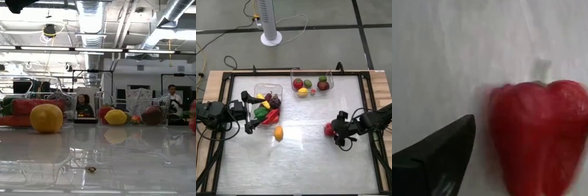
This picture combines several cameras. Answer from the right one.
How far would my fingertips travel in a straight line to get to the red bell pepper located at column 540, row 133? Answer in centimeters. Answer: 0.7 cm.
